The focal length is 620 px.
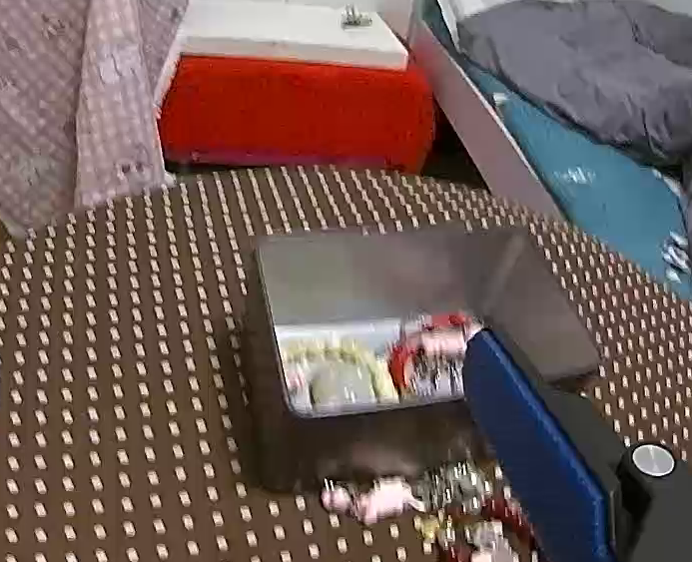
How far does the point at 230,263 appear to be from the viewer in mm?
346

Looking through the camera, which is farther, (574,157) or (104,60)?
(574,157)

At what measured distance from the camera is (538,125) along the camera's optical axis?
1202mm

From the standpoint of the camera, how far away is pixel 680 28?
139.8cm

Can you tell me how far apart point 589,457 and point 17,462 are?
0.232 metres

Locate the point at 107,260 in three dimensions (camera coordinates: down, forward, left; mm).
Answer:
(-9, 325, 131)

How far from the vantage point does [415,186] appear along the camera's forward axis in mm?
439

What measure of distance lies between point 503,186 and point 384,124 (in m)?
0.415

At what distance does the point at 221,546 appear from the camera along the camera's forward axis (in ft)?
0.757

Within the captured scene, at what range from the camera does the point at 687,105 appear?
1.050 m

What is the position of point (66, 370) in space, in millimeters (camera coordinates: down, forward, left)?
(46, 268, 128)

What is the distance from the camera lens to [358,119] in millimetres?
1486

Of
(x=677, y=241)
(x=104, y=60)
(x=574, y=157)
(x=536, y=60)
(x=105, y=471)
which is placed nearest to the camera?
(x=105, y=471)

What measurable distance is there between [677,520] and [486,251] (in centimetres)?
25.3

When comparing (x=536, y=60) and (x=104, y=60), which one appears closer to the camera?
(x=104, y=60)

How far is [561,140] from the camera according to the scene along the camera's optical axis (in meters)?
1.163

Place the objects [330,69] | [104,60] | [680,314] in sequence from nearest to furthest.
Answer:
[680,314] → [104,60] → [330,69]

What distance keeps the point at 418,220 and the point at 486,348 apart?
11.89 inches

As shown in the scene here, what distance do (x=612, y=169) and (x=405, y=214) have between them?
872 millimetres

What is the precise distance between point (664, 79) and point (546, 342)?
1.132 m

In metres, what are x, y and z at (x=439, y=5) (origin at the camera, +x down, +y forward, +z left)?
(-0.702, 1.489, -0.267)

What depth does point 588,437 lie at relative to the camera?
0.284 ft

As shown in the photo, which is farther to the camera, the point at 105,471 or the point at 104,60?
the point at 104,60
